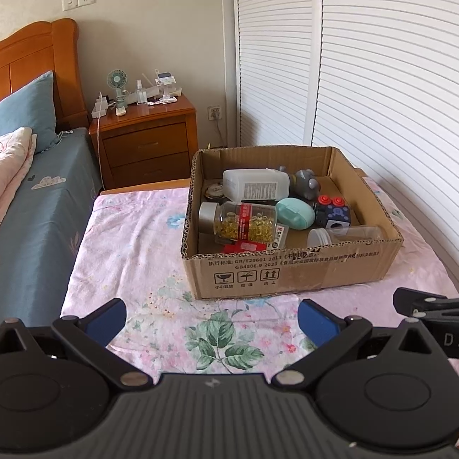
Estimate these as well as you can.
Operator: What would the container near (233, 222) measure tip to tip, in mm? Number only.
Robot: 92
